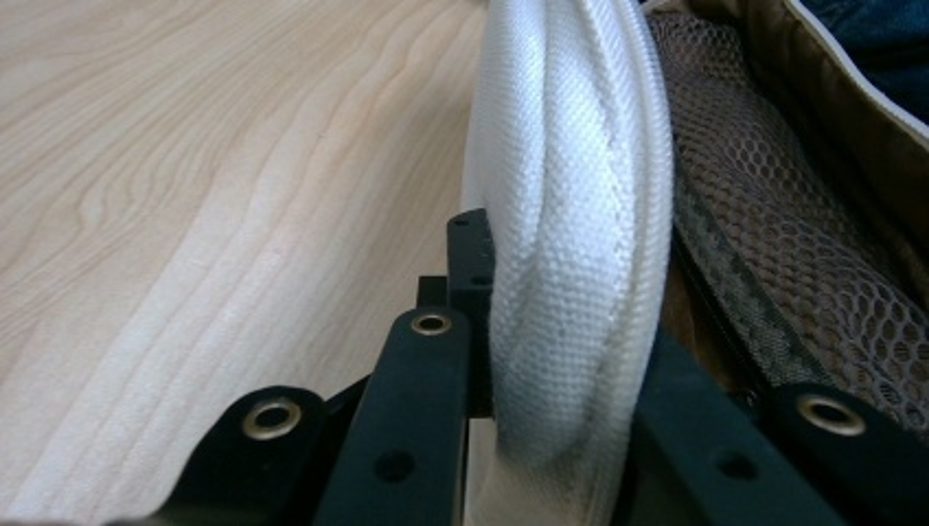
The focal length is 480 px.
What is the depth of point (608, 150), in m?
0.072
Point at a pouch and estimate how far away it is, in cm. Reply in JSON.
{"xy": [570, 220], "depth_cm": 7.0}
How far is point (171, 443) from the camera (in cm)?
13.1
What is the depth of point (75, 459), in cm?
12.4
